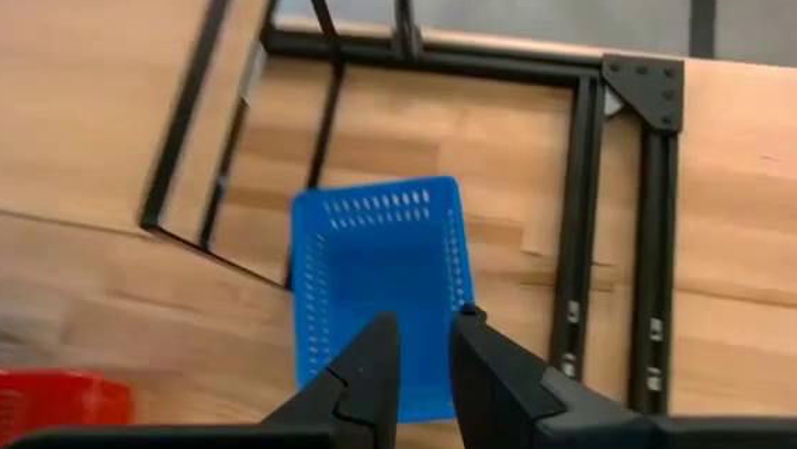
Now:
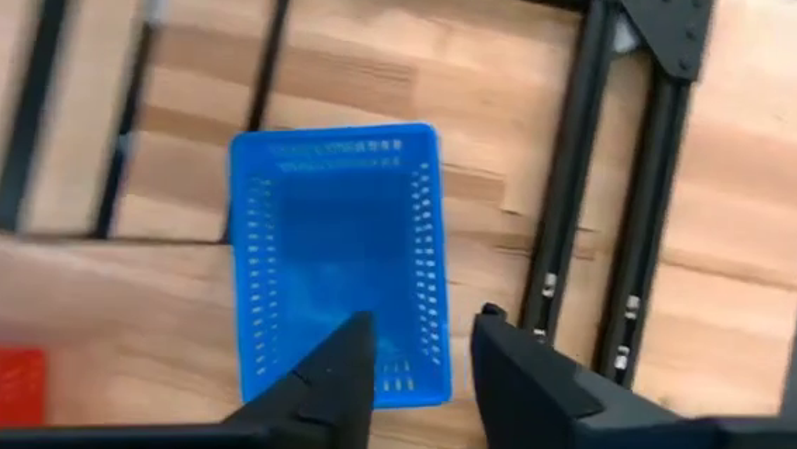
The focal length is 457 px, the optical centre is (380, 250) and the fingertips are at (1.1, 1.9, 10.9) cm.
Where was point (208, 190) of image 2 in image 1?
[273, 245]
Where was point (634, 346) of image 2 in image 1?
[665, 369]
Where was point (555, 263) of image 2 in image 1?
[576, 292]
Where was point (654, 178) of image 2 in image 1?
[657, 213]
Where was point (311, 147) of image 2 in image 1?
[356, 200]
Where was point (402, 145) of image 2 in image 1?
[429, 194]
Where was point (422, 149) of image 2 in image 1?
[447, 197]
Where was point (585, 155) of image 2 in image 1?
[591, 199]
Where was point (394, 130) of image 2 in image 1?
[421, 182]
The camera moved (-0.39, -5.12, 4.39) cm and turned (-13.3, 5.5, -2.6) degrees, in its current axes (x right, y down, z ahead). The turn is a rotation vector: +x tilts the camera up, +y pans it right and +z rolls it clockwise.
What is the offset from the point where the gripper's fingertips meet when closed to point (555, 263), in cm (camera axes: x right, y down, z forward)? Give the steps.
Same point in image 1: (576, 292)
Lens distortion: small
Corrected for the turn = (576, 292) rotated by (13.3, -5.5, 2.6) degrees = (527, 193)
Disparity in y = 193 - 263 = -70 px
Pixels from centre = 193 - 250 = -57 px
Depth = (focal length * move down - pixels from centre * move ahead) / disparity = (457 * (-5.12) - (-57) * 4.39) / (-70) = (-2339.84 - (-250.23)) / (-70) = -2089.61 / (-70) = 29.9 cm
Right of the camera = (x - centre x) * depth / focal length = (555 - 380) * 29.9 / 457 = 11.4 cm
Down from the camera = (y - centre y) * depth / focal length = (263 - 250) * 29.9 / 457 = 0.9 cm
From the fingertips = (right, down, depth) - fingertips = (11.4, 0.9, 29.9) - (1.1, 1.9, 10.9) = (10.3, -1.0, 19.0) cm
Would closing now pinch that exact spot? no
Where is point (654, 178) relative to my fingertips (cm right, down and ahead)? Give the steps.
Same point in image 1: (657, 213)
Lens distortion: small
Corrected for the turn = (657, 213) rotated by (13.3, -5.5, 2.6) degrees = (614, 119)
Disparity in y = 119 - 178 = -59 px
Pixels from centre = 119 - 250 = -131 px
Depth = (focal length * move down - pixels from centre * move ahead) / disparity = (457 * (-5.12) - (-131) * 4.39) / (-59) = (-2339.84 - (-575.09)) / (-59) = -1764.75 / (-59) = 29.9 cm
Right of the camera ~ 18.1 cm
Down from the camera ~ -4.8 cm
From the fingertips = (right, down, depth) - fingertips = (18.1, -4.8, 29.9) - (1.1, 1.9, 10.9) = (17.0, -6.7, 19.0) cm
Would closing now pinch that exact spot? no
